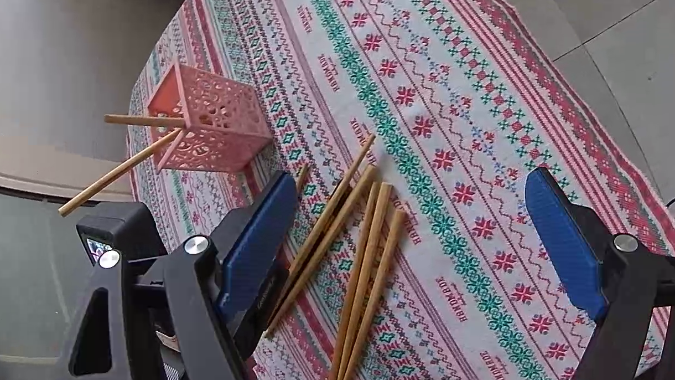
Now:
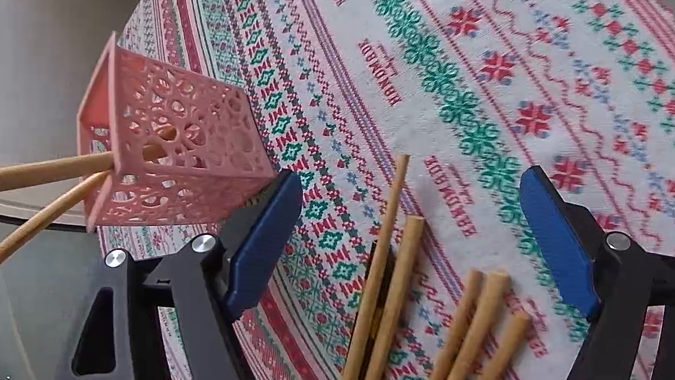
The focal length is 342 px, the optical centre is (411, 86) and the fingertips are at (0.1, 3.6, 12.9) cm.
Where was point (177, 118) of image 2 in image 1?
[215, 102]
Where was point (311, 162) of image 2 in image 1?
[292, 127]
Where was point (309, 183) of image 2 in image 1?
[291, 139]
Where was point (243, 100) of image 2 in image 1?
[253, 93]
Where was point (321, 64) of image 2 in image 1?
[298, 69]
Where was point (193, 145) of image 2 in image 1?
[226, 117]
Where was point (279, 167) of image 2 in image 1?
[274, 132]
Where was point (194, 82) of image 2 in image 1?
[223, 82]
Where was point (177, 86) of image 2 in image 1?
[214, 84]
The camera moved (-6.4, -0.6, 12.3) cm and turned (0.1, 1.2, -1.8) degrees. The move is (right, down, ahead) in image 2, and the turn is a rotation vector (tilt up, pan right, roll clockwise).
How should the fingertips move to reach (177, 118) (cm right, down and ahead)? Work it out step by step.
Same point in image 1: (215, 102)
Lens distortion: too large to triangulate
Estimated depth ≈ 13.8 cm
Right of the camera ≈ -11.5 cm
Down from the camera ≈ 1.6 cm
From the fingertips = (right, down, depth) - fingertips = (-11.5, 1.6, 13.8) - (0.1, 3.6, 12.9) = (-11.6, -2.0, 0.9) cm
Would the fingertips close on that exact spot? no
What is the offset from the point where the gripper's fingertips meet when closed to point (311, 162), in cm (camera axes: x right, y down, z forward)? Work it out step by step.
Same point in image 1: (292, 127)
Lens distortion: small
Corrected for the turn = (292, 127) rotated by (-0.1, -1.2, 1.8) degrees = (283, 124)
Parallax in y = 124 - 162 = -38 px
Pixels from centre = 124 - 86 = 38 px
Depth = (focal length · move down - pixels from centre · move ahead) / parallax = (342 · (-0.6) - 38 · 12.3) / (-38) = (-205.2 - 467.4) / (-38) = -672.6 / (-38) = 17.7 cm
Right of the camera ≈ -5.5 cm
Down from the camera ≈ 4.1 cm
From the fingertips = (right, down, depth) - fingertips = (-5.5, 4.1, 17.7) - (0.1, 3.6, 12.9) = (-5.6, 0.5, 4.8) cm
Would the fingertips close on that exact spot? no
